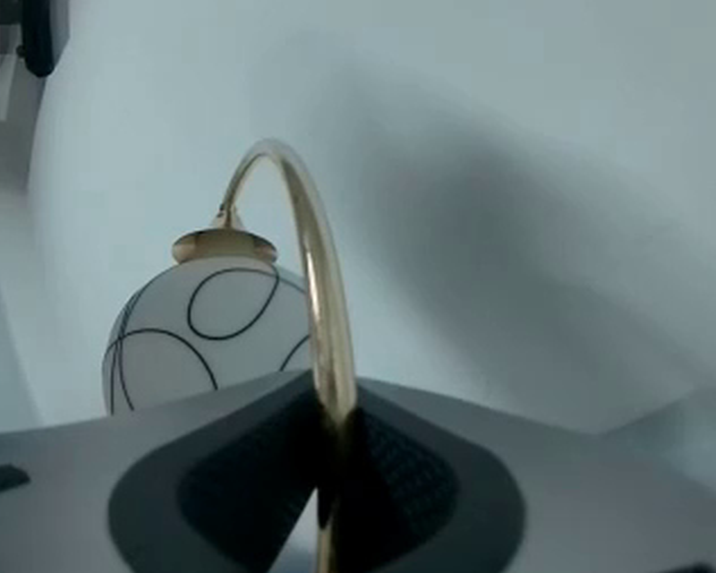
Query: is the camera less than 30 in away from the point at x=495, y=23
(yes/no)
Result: yes
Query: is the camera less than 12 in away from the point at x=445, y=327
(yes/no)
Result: no
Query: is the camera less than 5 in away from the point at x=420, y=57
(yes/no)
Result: no
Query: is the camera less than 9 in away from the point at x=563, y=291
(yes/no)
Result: no
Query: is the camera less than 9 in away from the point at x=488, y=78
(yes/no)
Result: no
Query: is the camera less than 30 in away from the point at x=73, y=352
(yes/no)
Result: no
